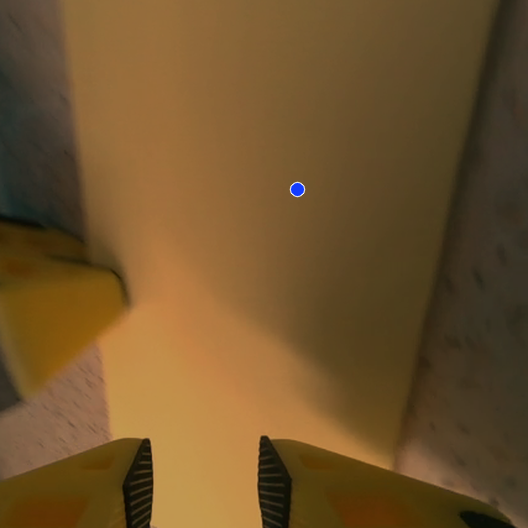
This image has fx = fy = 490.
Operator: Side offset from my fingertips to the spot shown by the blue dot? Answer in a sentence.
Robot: I need to move sideways to line up with the spot shown by the blue dot, and the move is 1.7 cm right.
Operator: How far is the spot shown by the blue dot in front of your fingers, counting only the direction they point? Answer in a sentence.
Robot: Only counting the approach direction, the spot shown by the blue dot is forward of the fingertip plane by 2.3 cm.
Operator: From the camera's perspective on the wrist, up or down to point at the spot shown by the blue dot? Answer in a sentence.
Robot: The gripper, to aim squarely at the spot shown by the blue dot, must move in the image up.
